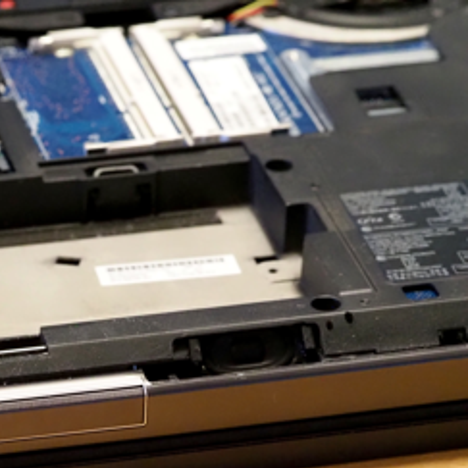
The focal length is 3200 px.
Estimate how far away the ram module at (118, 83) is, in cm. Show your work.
Endpoints: (29, 43), (185, 139)
Real size ≈ 4.9 cm
Apparent size = √((185 − 29)² + (139 − 43)²) = 183 px
Distance = focal length × real size ÷ apparent size = 3200 × 4.9 ÷ 183 = 85.7 cm
